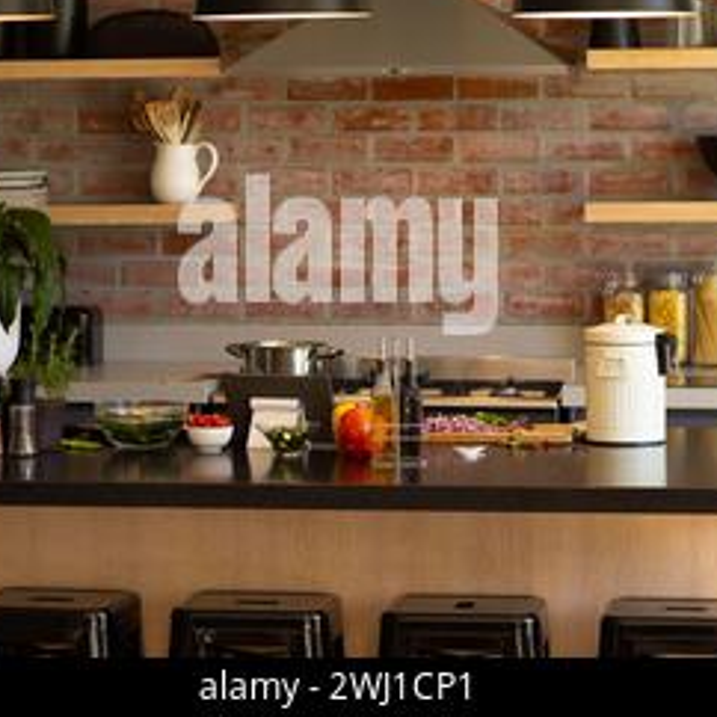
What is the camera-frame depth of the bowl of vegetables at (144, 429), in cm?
526.6
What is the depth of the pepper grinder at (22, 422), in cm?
514.8
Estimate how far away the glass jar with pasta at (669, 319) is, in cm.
719.1
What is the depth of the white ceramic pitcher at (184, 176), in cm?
728.9
